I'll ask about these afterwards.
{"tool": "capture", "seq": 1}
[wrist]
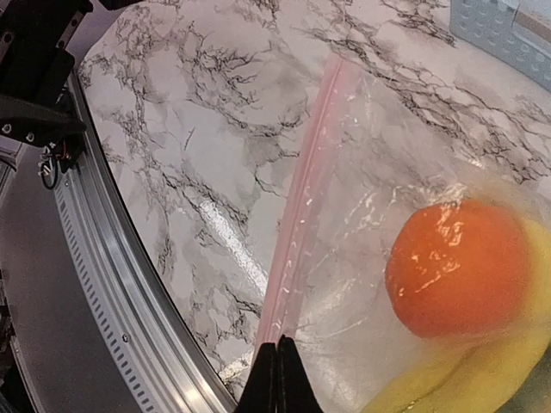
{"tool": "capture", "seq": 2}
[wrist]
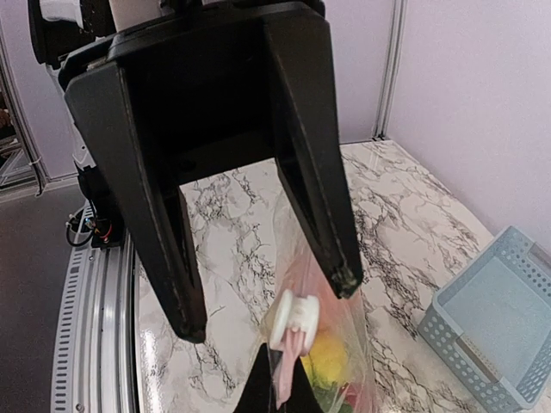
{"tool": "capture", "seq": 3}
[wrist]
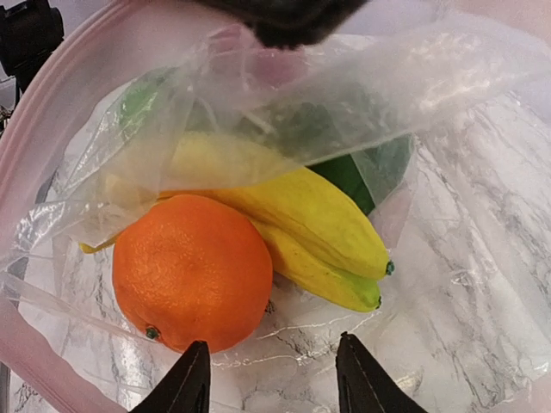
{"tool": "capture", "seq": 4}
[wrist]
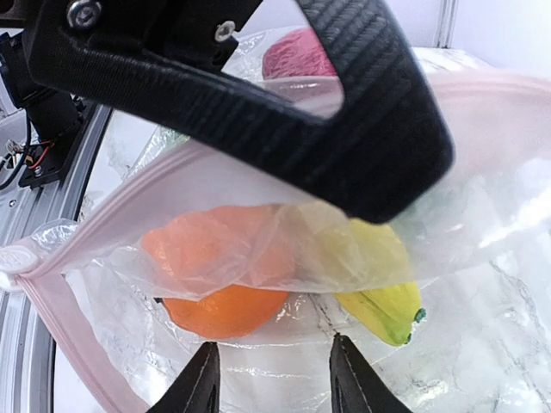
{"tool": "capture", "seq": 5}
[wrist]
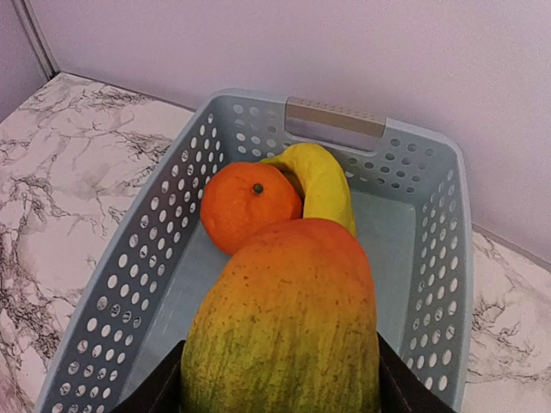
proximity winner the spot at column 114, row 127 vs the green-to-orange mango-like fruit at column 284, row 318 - the green-to-orange mango-like fruit at column 284, row 318
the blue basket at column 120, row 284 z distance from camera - 167 mm
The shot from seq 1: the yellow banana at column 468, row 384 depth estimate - 163 mm
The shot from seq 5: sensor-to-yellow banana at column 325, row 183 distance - 197 mm
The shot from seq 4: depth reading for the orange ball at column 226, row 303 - 114 mm
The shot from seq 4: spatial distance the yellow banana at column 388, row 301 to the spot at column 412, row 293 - 12 mm
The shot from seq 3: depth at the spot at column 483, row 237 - 194 mm
